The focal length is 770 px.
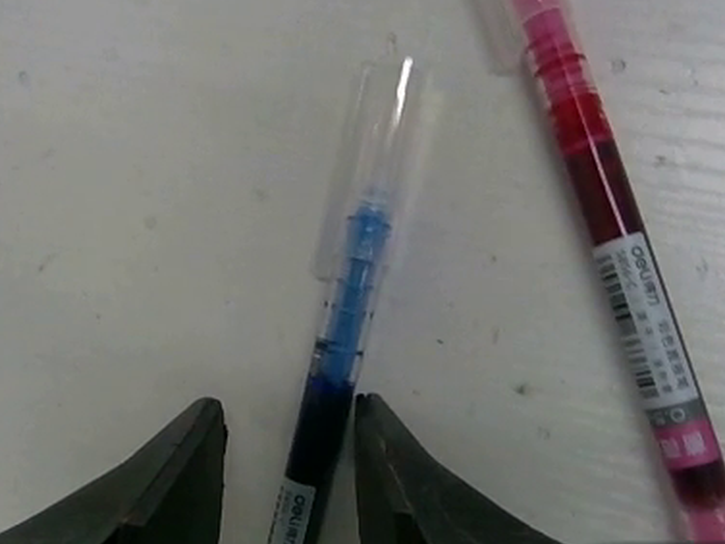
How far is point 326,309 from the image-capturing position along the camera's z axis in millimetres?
154

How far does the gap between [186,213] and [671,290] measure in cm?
9.8

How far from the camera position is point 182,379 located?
0.16m

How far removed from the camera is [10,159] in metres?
0.18

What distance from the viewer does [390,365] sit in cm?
15.0

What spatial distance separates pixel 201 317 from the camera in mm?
161

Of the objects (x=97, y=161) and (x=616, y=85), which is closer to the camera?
(x=616, y=85)

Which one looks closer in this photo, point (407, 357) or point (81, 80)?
point (407, 357)

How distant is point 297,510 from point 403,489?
60 millimetres

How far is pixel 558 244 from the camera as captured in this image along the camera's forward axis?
0.472 feet

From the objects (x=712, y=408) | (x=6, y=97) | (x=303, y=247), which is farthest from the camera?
(x=6, y=97)

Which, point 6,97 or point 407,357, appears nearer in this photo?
point 407,357

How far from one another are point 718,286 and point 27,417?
0.481 feet

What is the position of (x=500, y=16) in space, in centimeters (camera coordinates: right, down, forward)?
(2.6, -4.9, 15.1)

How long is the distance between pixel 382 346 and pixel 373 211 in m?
0.03

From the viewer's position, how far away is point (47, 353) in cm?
17.0

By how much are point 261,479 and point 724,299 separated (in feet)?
0.31

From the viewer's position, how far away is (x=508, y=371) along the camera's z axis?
0.474 feet

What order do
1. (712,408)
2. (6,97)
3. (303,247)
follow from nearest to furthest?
(712,408) → (303,247) → (6,97)

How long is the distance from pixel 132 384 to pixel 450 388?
7.0 centimetres

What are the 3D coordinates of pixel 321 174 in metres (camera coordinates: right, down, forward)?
(-0.009, -0.020, 0.157)

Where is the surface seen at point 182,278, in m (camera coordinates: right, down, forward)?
(-0.039, 0.001, 0.163)

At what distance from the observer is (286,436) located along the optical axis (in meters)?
0.15
